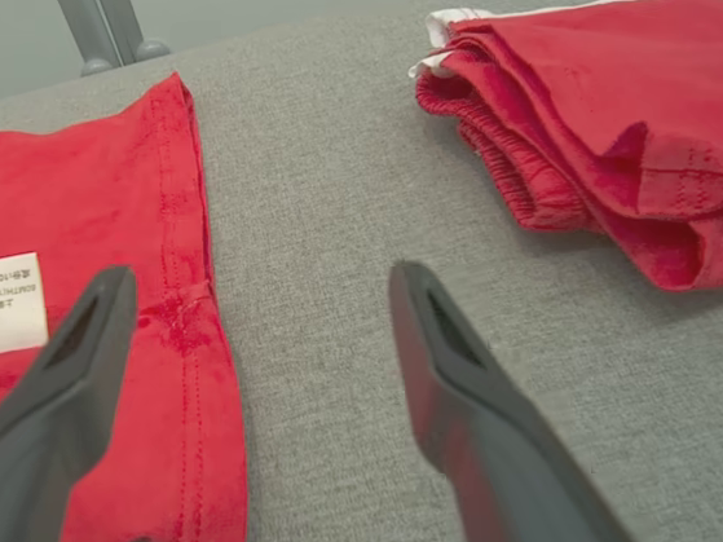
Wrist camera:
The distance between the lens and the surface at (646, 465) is 7 in.
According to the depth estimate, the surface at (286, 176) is 11 in from the camera.
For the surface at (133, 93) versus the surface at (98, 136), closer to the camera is the surface at (98, 136).
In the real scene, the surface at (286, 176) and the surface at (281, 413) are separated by 4 in, point to point.
